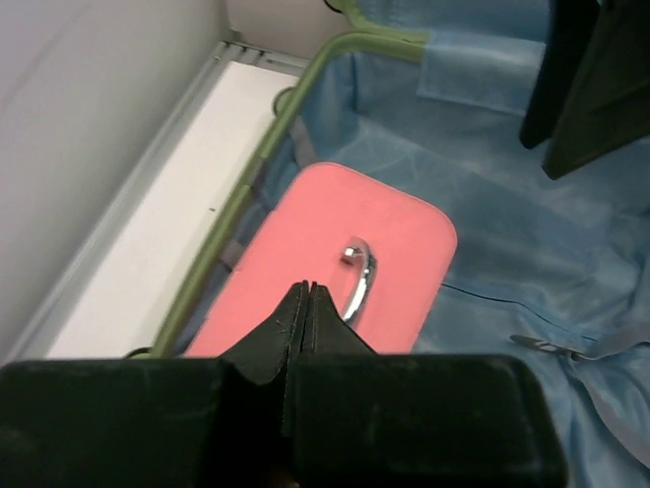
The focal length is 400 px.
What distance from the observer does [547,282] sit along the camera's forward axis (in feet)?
1.353

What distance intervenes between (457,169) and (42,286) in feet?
1.633

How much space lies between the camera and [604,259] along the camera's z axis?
16.15 inches

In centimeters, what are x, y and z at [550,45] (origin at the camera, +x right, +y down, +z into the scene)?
(14.5, -13.0, 25.8)

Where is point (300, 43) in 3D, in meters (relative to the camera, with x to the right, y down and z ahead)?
(-0.043, -0.301, 0.592)

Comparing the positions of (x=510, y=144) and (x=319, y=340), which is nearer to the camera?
(x=319, y=340)

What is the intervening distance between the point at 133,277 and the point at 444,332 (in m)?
0.339

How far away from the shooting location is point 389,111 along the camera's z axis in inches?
19.04

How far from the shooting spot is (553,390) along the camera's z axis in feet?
1.171

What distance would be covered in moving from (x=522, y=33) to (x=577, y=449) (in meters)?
0.398

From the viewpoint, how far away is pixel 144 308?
424 millimetres

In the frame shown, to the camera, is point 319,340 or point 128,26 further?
point 128,26

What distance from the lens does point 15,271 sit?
413mm

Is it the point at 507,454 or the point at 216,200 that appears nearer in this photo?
the point at 507,454

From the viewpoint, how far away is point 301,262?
261mm

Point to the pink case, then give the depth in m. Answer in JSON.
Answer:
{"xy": [395, 243], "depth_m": 0.265}

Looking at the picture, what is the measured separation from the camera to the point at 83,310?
425 millimetres

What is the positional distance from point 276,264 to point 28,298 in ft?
1.128
